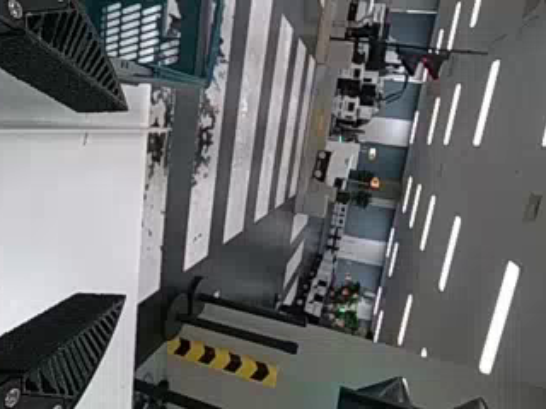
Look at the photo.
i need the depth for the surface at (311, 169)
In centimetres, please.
Approx. 708 cm.
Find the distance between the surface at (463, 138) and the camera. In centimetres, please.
Approx. 667 cm.
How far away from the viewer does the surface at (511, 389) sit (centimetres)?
Approx. 264 cm.
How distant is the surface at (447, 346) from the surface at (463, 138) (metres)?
Approx. 3.58 m.
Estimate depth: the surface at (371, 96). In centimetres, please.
Approx. 925 cm.
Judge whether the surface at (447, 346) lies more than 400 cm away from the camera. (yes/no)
Yes.
